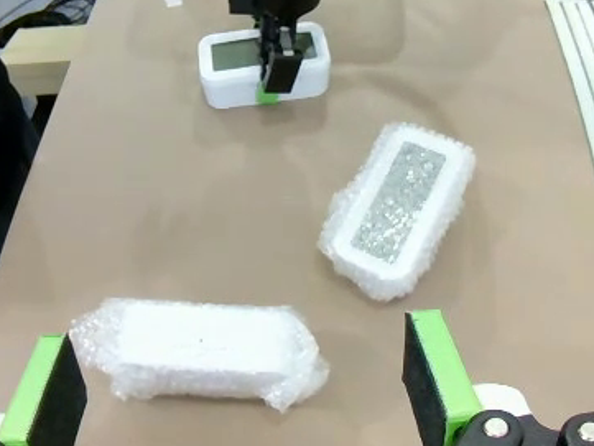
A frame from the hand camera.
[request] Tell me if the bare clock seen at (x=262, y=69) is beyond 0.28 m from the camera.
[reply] yes
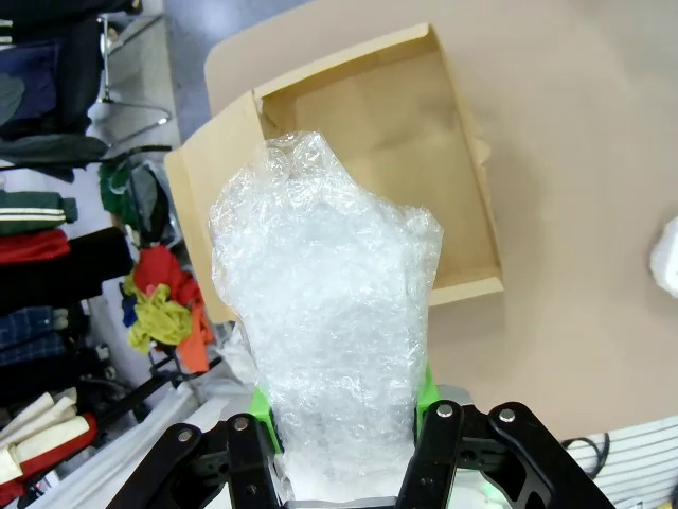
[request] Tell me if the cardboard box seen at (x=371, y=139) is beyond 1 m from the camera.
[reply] no
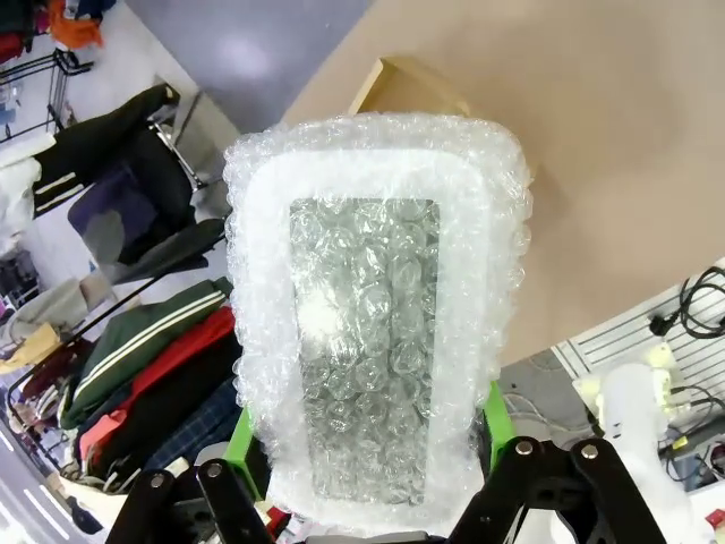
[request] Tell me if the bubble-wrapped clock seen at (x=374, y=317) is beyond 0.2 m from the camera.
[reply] no
